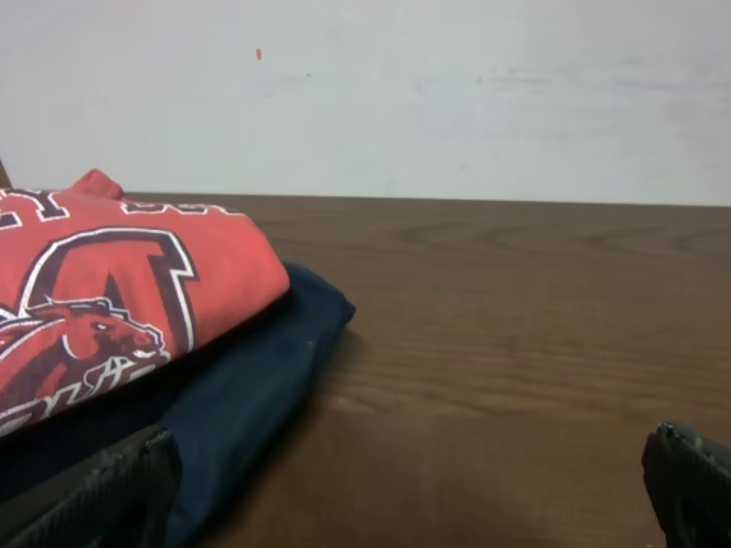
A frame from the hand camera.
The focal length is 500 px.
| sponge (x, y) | No sponge in view |
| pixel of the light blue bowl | Not in this picture |
